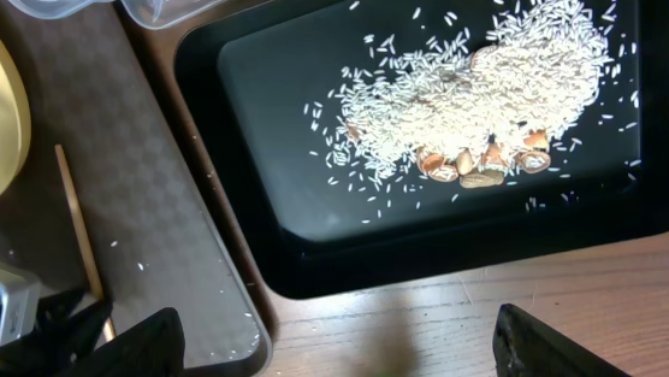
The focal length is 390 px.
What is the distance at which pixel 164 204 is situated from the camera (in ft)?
0.999

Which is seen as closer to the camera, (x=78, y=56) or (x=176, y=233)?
(x=78, y=56)

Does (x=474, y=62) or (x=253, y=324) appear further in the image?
(x=253, y=324)

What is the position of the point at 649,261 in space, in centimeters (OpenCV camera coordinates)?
(22.9, 5.4, 28.3)

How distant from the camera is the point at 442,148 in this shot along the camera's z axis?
0.858ft

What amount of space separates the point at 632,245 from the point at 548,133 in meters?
0.113

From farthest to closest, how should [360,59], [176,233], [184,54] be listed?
[176,233] > [360,59] > [184,54]

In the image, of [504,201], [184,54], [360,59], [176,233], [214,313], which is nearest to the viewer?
[184,54]

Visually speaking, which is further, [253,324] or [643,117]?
[253,324]

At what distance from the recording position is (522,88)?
0.241 metres

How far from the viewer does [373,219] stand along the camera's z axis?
29.0cm

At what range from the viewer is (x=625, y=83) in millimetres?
236

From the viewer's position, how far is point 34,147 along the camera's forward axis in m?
0.298

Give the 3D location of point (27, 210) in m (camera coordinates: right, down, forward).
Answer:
(-0.257, 0.018, 0.320)

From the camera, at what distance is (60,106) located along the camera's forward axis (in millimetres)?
282

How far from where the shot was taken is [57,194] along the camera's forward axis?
1.022ft

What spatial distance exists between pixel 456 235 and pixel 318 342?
0.522 feet

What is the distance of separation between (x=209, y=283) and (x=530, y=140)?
0.269m

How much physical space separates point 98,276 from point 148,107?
0.168 meters

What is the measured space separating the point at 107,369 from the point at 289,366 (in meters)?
0.326

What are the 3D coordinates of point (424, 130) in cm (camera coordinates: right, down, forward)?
(5.9, -3.8, 25.9)

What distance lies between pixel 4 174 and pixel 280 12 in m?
0.259

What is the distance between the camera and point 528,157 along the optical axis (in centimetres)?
25.7
